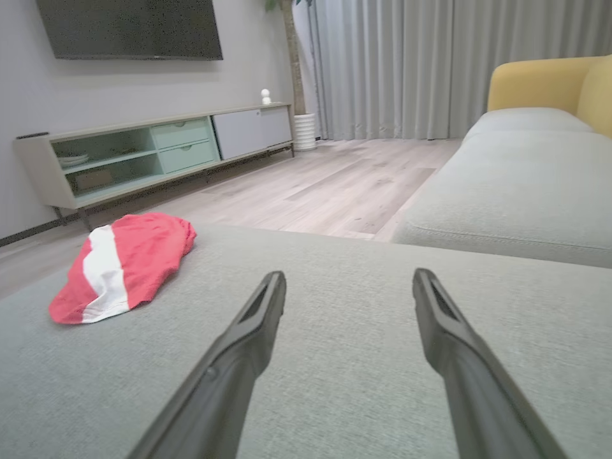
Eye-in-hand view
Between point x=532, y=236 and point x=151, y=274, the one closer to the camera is point x=151, y=274.
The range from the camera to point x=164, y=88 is 2.5 m.
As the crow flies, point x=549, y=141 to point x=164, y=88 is 2.5 m.
